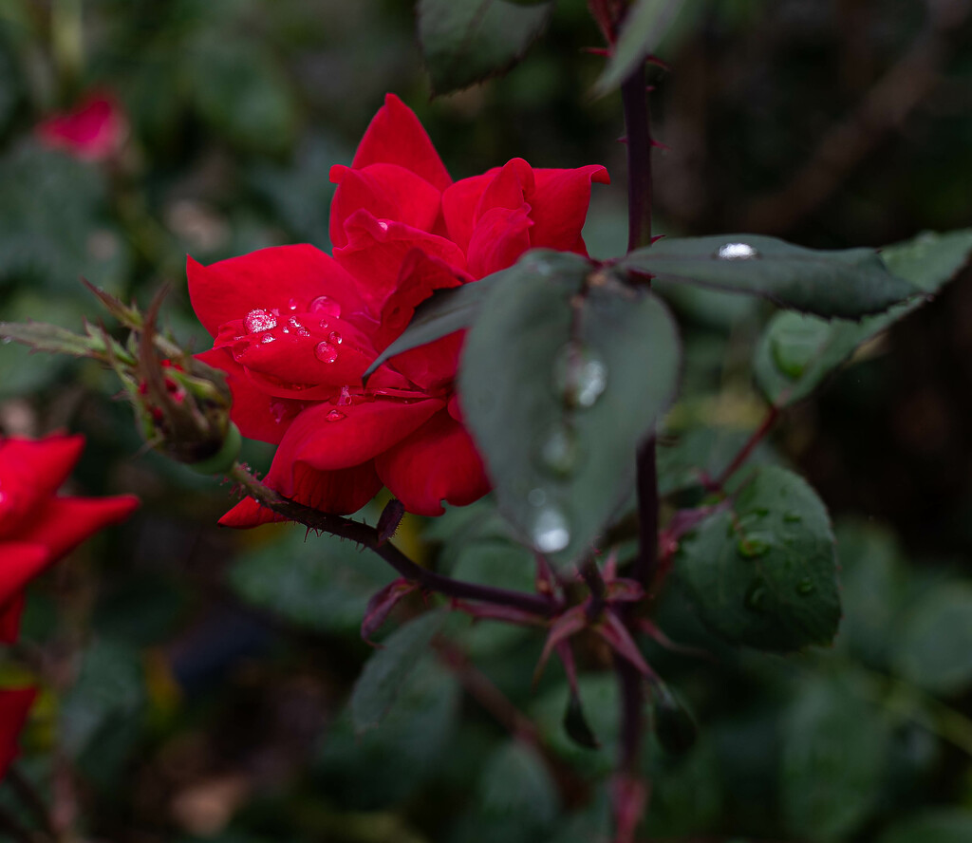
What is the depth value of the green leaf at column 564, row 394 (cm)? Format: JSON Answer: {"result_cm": 15.2}
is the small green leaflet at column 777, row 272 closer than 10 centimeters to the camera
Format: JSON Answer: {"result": false}
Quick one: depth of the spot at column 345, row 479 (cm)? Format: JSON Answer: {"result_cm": 19.4}
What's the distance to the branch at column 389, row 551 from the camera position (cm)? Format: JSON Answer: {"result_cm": 20.5}
